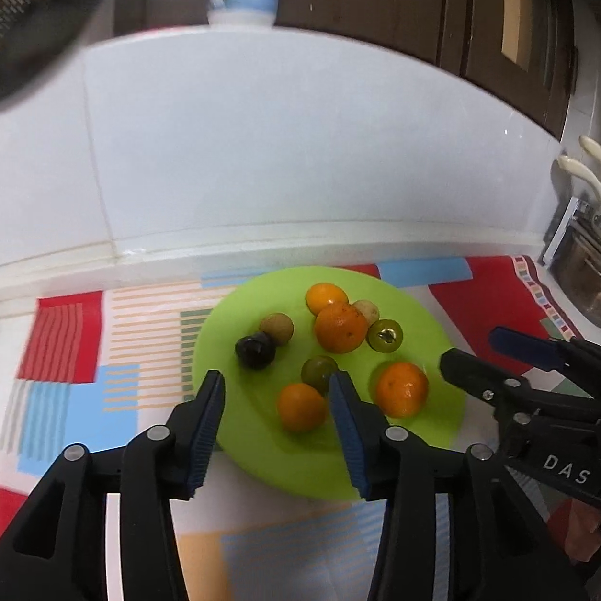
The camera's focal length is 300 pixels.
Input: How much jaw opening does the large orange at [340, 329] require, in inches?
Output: approximately 1.6 inches
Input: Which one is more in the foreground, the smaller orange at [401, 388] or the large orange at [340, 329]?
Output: the smaller orange
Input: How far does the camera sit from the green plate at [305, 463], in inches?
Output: approximately 6.3 inches
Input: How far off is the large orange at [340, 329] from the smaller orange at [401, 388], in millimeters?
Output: approximately 64 millimeters
